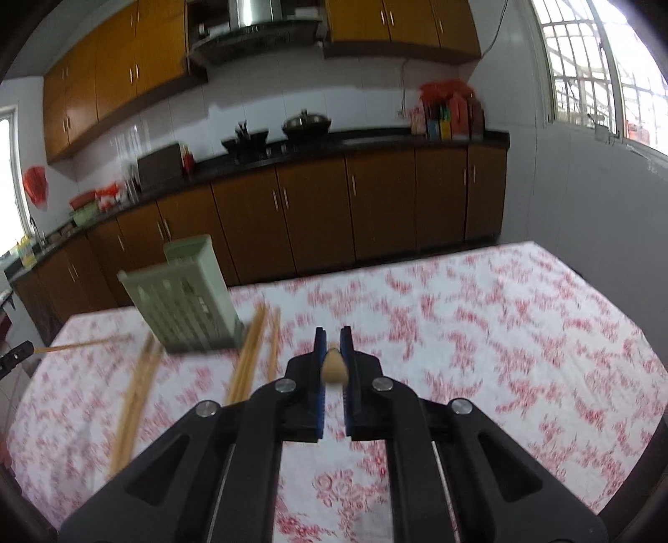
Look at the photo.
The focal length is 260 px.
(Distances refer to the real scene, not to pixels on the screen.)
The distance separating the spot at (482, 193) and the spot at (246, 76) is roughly 186.5 cm.
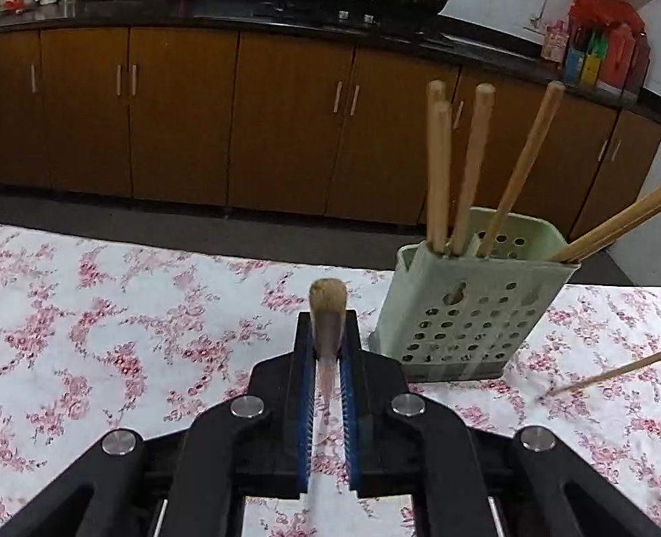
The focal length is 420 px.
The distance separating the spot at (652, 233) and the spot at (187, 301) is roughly 208.2 cm.
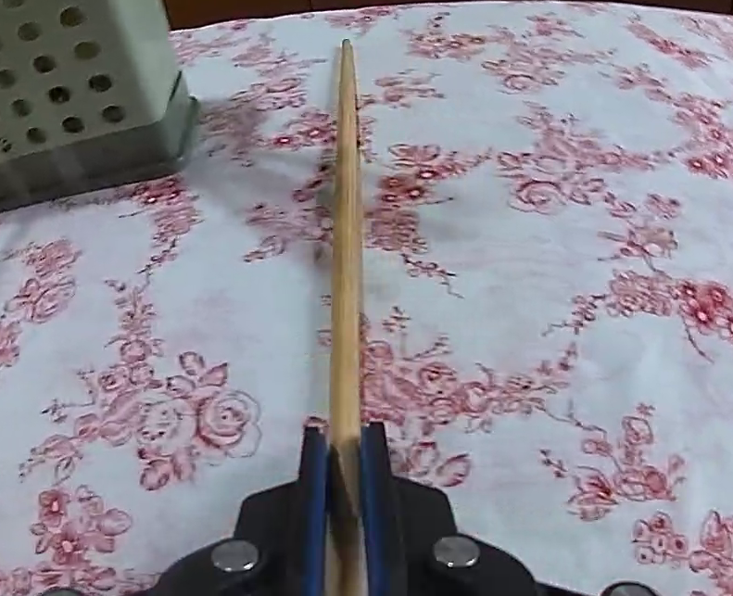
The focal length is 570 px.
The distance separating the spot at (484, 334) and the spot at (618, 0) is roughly 147.1 cm.
